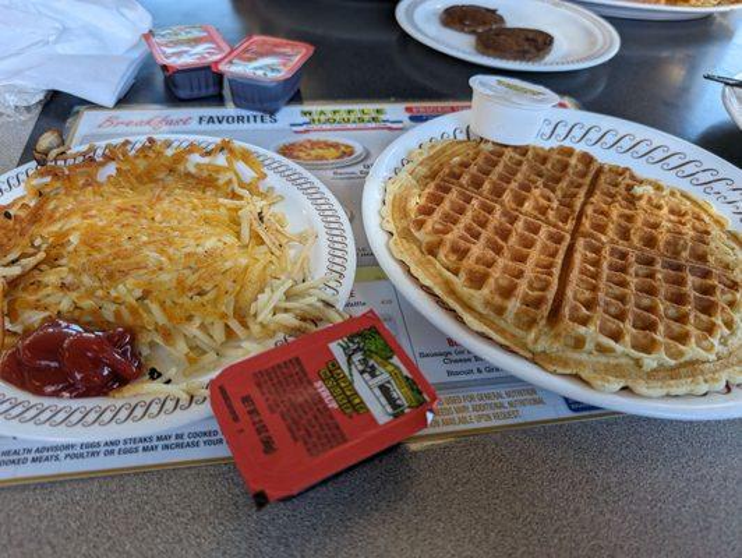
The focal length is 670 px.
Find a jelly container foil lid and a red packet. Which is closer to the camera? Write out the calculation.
Jelly container foil lid: pixel (265, 59), depth ≈ 44.2 cm
Red packet: pixel (318, 406), depth ≈ 24.8 cm
Compare the depths: 24.8 < 44.2
Answer: red packet
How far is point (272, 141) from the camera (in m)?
0.421
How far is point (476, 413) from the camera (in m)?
0.296
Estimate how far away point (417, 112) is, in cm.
46.6
